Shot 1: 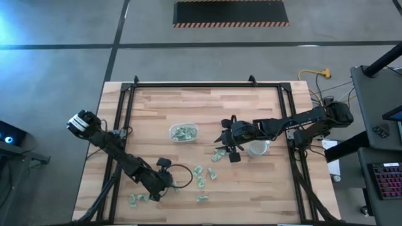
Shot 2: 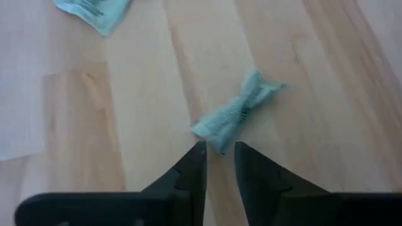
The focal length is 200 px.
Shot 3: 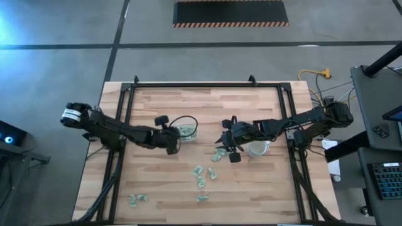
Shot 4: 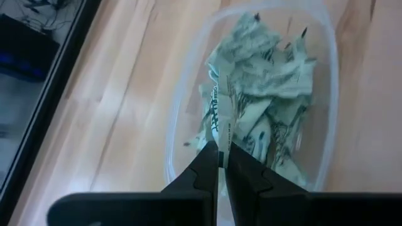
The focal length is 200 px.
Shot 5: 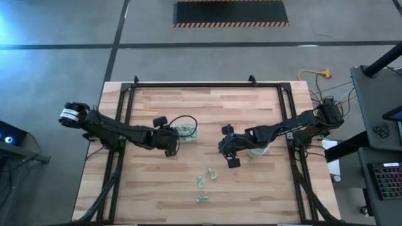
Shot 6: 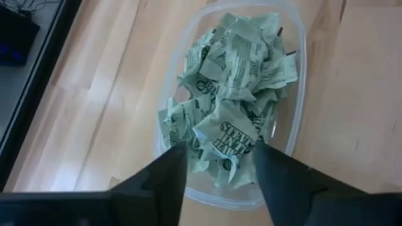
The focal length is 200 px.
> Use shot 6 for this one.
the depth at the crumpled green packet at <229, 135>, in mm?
125 mm
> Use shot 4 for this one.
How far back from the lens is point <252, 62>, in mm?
133 mm
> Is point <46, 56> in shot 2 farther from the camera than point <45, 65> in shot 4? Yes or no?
No
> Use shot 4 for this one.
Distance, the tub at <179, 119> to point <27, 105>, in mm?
2693 mm
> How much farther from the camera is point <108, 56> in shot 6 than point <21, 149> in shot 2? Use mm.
146 mm
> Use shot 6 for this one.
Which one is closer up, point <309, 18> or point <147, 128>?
Point <309, 18>
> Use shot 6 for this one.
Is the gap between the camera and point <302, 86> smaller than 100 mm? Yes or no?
No
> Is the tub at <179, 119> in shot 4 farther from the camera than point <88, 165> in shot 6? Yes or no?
No
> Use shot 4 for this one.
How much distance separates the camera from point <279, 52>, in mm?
139 mm
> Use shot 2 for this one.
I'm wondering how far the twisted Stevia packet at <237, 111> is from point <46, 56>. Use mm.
128 mm
